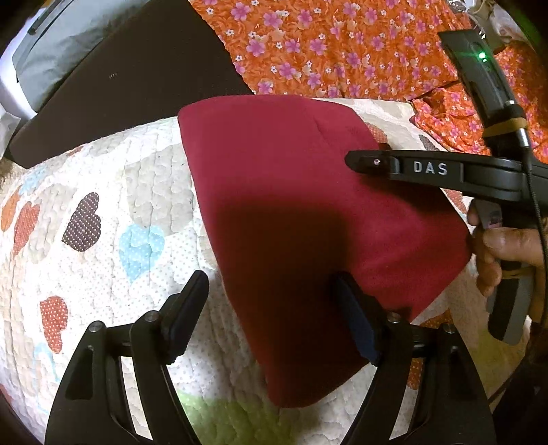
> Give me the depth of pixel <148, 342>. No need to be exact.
Roughly 6 centimeters
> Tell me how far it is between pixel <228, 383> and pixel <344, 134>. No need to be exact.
Roughly 23 centimeters
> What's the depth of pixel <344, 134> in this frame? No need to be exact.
Roughly 18 centimeters
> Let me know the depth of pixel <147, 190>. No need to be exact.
Roughly 20 centimeters
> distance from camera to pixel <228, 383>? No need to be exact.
Roughly 11 centimeters
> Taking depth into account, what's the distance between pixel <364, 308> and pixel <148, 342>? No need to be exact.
Roughly 8 centimeters
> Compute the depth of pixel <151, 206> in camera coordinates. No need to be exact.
Roughly 19 centimeters
